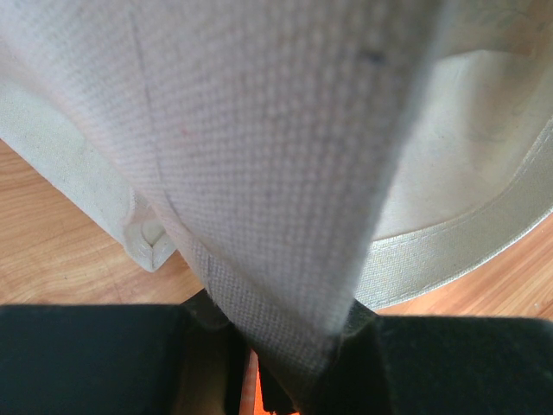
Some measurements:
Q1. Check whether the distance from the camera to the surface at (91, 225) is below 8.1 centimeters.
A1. No

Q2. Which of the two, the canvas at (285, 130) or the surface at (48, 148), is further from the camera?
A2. surface at (48, 148)

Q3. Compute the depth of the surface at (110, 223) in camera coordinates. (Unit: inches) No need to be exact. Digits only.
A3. 8

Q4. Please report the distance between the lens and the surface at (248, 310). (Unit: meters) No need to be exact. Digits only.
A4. 0.07

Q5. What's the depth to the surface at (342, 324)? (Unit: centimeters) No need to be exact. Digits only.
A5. 6

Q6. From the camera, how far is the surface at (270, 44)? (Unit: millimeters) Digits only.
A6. 46

